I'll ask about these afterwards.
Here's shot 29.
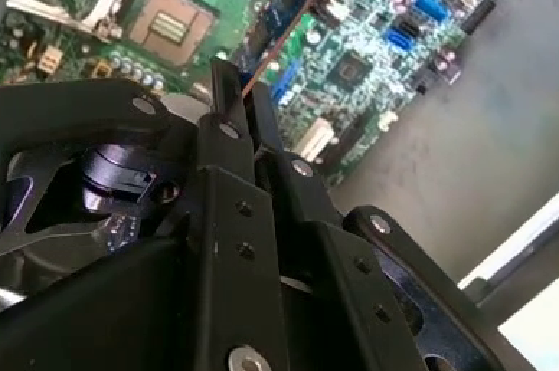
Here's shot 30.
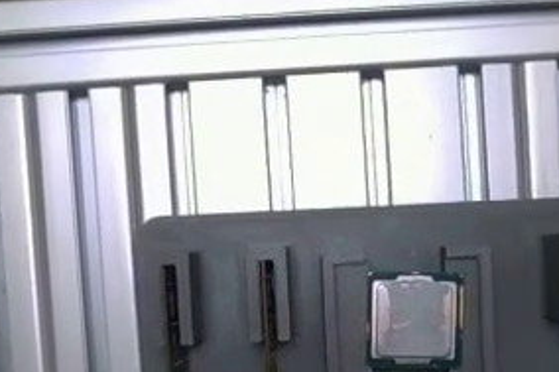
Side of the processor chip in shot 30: right.
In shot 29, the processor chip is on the left.
